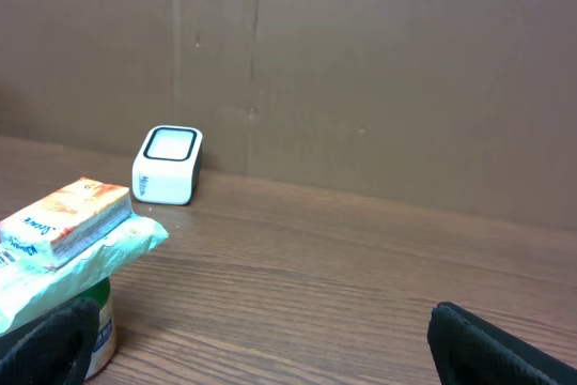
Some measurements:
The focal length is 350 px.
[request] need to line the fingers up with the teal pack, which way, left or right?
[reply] left
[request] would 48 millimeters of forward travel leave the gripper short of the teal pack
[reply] Yes.
